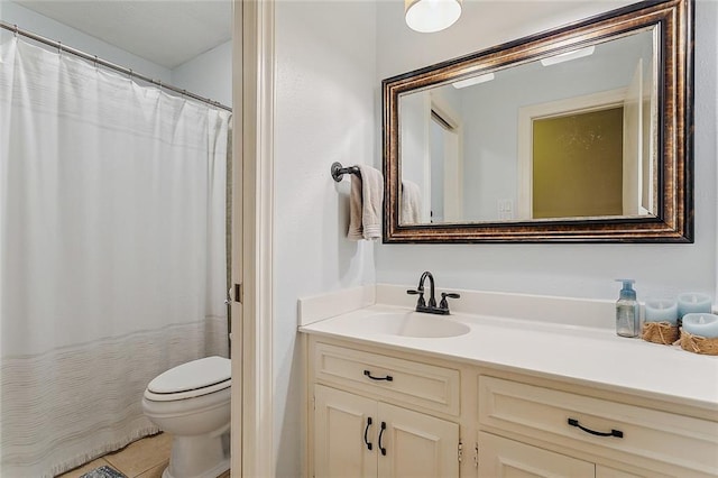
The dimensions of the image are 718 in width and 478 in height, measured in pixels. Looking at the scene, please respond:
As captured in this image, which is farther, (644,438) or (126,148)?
(126,148)

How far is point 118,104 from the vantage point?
1924mm

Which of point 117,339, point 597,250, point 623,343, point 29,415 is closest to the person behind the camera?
point 623,343

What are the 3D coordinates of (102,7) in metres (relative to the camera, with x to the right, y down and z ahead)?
(-1.51, -1.37, 2.04)

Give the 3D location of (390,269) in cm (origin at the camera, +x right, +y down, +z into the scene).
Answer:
(16, 15, 171)

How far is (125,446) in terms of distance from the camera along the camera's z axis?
6.11 feet

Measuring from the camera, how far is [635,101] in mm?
1194

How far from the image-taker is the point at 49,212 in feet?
5.45

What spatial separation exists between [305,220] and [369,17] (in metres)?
1.15

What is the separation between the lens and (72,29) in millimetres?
2252

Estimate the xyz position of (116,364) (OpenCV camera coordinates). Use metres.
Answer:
(-1.33, 0.68, 1.89)

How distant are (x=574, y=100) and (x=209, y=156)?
2.08 metres

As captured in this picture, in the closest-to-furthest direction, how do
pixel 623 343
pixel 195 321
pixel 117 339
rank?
pixel 623 343 < pixel 117 339 < pixel 195 321

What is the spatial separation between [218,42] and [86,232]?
154 cm

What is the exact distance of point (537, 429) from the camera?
865 mm

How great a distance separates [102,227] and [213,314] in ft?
2.76

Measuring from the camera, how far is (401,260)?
5.55 feet

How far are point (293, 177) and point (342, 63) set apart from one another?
0.65m

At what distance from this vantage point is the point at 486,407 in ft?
3.07

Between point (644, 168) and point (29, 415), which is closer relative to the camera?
point (644, 168)

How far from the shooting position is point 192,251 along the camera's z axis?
7.23 feet

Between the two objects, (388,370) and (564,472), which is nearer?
(564,472)

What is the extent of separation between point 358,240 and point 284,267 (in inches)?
17.8
